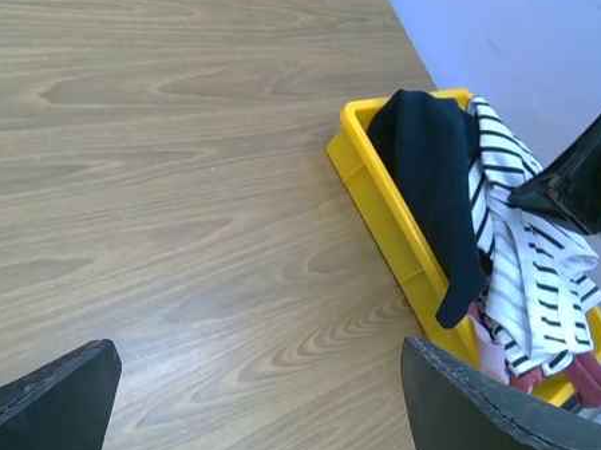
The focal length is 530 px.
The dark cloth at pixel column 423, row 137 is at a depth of 52.7 cm.
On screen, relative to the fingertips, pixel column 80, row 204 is higher.
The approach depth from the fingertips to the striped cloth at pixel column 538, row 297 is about 22.2 cm.
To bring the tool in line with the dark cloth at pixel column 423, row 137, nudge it right.
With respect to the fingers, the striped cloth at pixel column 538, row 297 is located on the right.
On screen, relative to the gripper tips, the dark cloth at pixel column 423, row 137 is higher.
